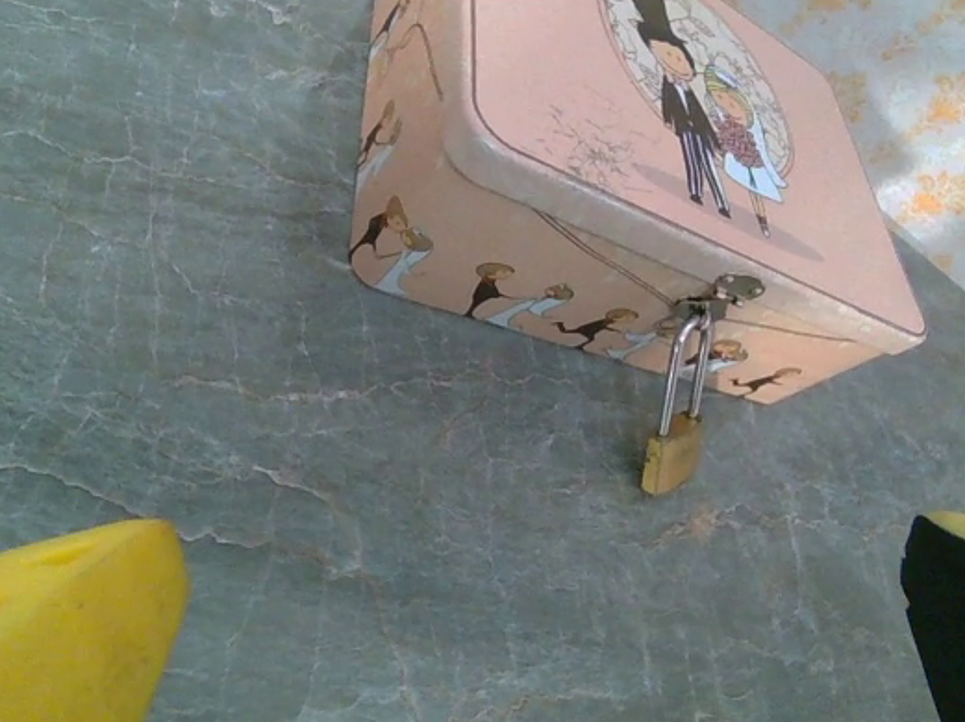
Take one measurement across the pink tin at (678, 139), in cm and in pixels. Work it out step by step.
Real size ≈ 25.1 cm
Opposite edges: (368, 45), (875, 200)
Size in pixels = √((875 − 368)² + (200 − 45)²) = 530 px
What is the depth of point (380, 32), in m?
0.31
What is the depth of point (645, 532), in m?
0.28
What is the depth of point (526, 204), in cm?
22.1
